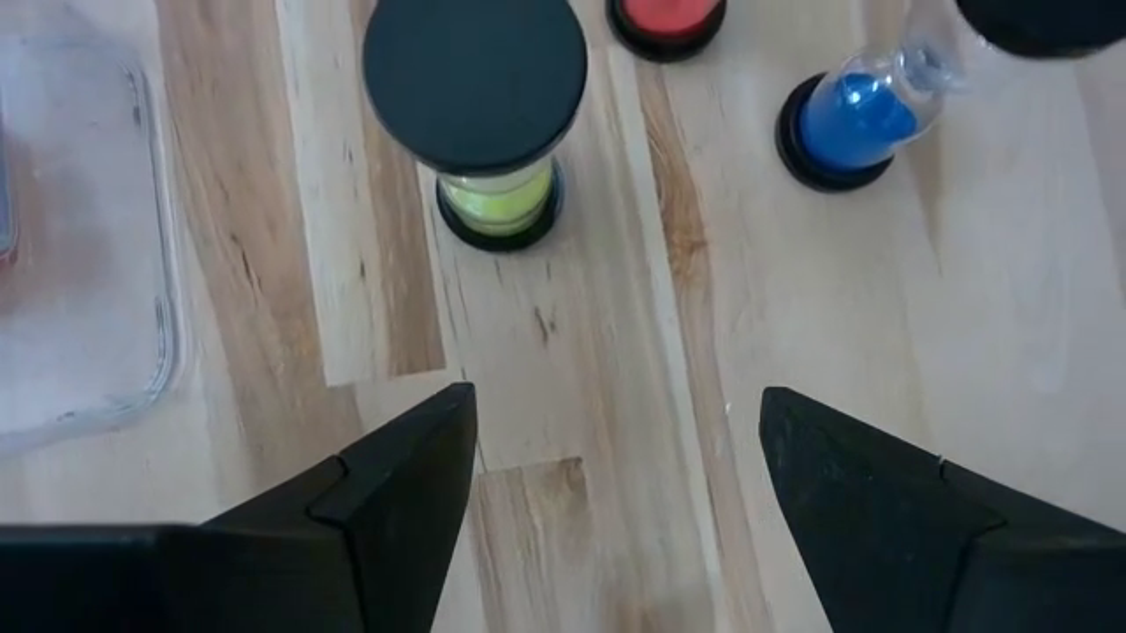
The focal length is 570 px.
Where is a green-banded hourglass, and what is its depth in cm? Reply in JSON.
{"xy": [479, 113], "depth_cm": 11.5}
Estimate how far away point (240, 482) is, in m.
0.20
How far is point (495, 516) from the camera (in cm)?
20.7
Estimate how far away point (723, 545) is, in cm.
21.0
